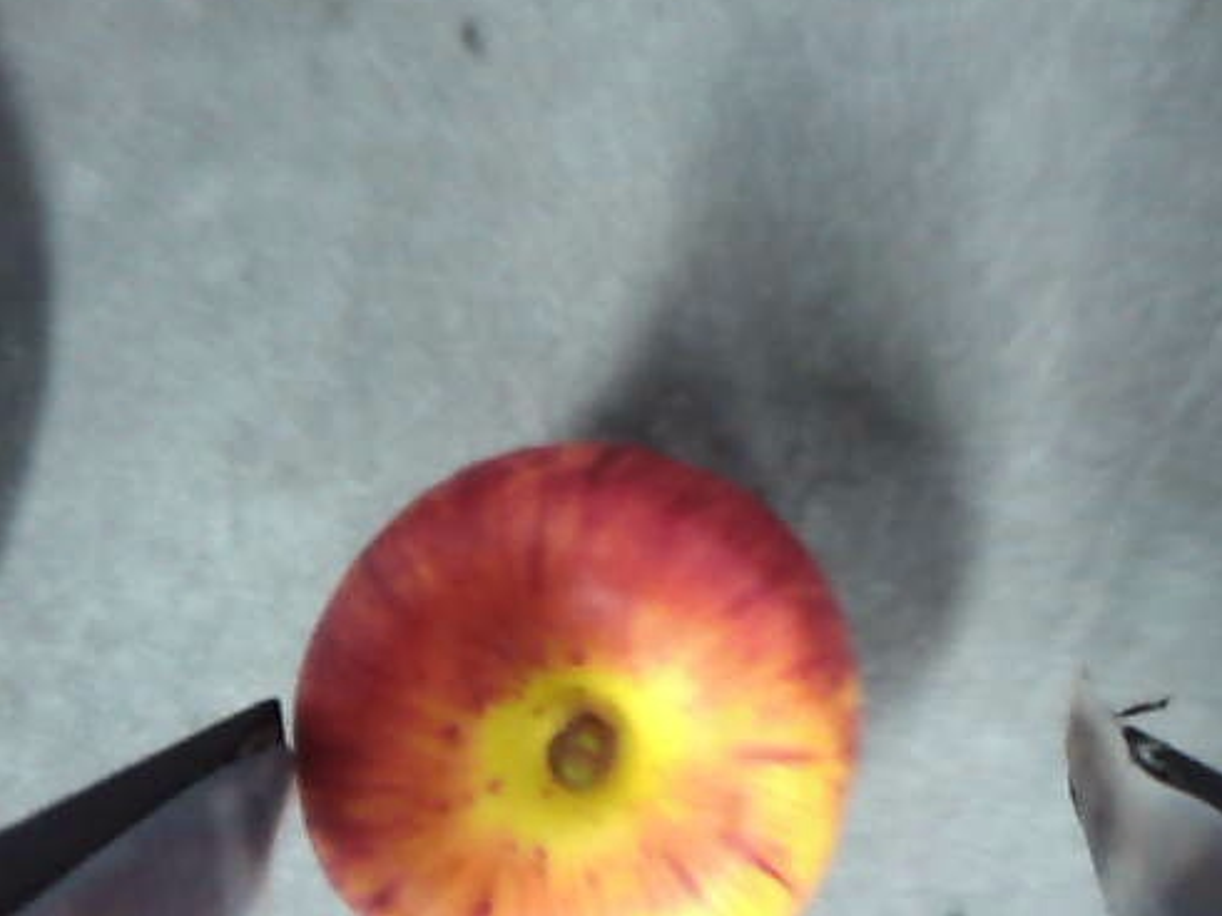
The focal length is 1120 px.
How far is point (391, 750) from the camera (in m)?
0.126
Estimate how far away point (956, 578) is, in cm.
17.9
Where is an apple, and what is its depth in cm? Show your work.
Pixel: (581, 688)
Endpoints: (371, 546), (799, 910)
Apparent size = sqrt((799 - 371)^2 + (910 - 546)^2) = 562 px
Real size ≈ 6.5 cm
Distance = focal length * real size / apparent size = 1120 * 6.5 / 562 = 13.0 cm
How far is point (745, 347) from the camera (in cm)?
18.4
